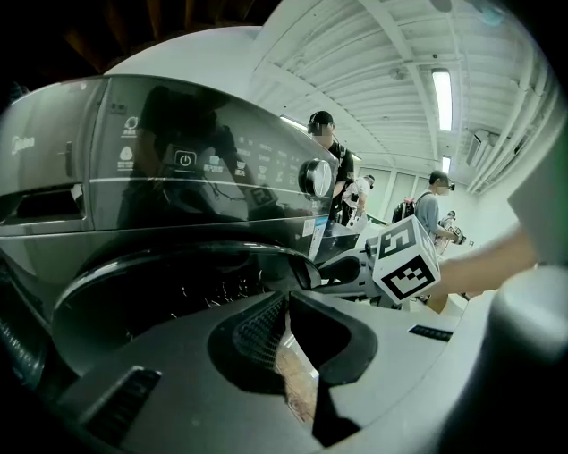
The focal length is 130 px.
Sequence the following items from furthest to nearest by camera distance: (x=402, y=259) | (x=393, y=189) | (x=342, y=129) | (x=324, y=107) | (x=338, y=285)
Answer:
(x=393, y=189)
(x=342, y=129)
(x=324, y=107)
(x=338, y=285)
(x=402, y=259)

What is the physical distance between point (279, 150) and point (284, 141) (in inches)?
0.59

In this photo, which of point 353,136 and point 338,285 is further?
point 353,136

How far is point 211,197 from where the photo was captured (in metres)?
0.123

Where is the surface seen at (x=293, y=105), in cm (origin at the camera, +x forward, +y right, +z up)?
(252.9, 23.2, 284.3)

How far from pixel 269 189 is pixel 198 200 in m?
0.086

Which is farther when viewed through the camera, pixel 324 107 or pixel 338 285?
pixel 324 107

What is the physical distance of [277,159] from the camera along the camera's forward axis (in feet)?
0.528

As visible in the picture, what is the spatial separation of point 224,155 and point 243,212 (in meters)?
0.066

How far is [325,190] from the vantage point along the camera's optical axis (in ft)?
0.778

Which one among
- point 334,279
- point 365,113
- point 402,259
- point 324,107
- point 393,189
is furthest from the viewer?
point 393,189

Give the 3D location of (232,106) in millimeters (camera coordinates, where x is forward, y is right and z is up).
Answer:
(101, -51, 118)

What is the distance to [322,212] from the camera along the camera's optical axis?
28.5 cm

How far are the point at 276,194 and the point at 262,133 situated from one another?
78mm

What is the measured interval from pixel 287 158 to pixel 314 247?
0.693 ft

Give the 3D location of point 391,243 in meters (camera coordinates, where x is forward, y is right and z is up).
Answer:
(0.152, 0.142, -0.022)

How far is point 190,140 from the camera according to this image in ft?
0.300

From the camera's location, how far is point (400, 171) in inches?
157.57

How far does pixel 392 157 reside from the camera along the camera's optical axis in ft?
11.737

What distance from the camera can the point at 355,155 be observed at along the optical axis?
4447mm

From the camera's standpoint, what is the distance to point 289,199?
199 millimetres

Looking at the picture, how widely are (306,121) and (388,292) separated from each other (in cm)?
444.0

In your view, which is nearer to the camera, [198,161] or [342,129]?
[198,161]
